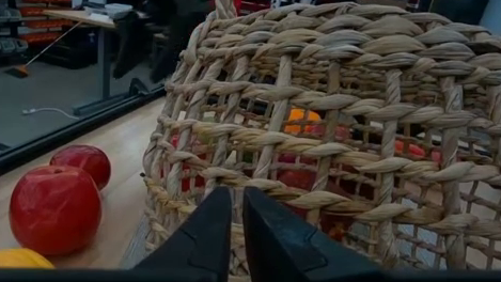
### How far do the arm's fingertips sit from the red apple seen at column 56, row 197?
The distance from the fingertips to the red apple seen at column 56, row 197 is 22.5 cm.

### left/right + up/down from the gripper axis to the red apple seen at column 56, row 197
In gripper coordinates, pointing the fingers straight at the red apple seen at column 56, row 197 calls for a shift of 13.8 cm to the left and 8.3 cm down.

